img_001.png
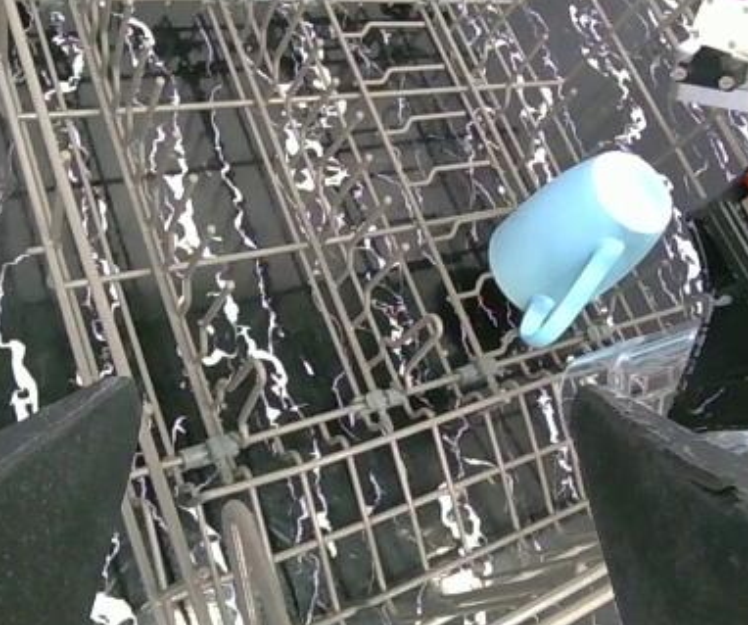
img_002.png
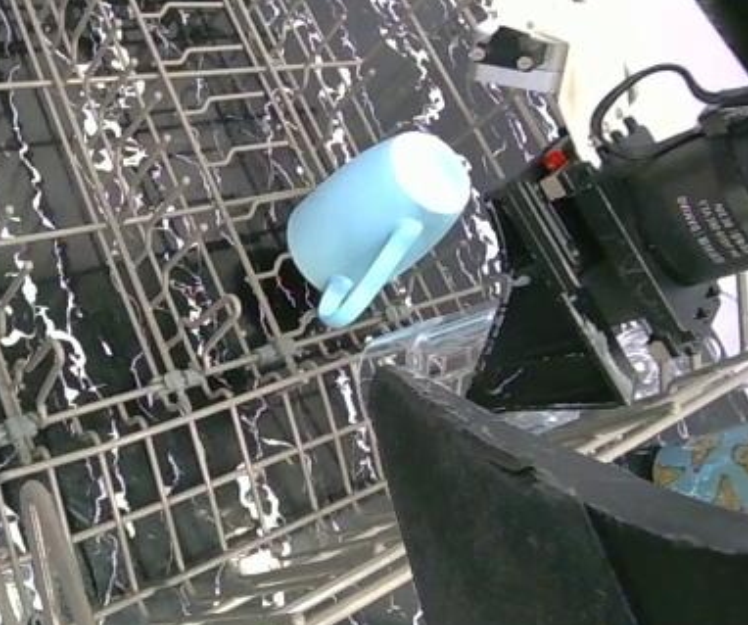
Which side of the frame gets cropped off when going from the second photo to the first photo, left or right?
right
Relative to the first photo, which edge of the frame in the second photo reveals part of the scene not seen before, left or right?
right
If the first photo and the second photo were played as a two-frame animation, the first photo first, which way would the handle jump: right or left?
left
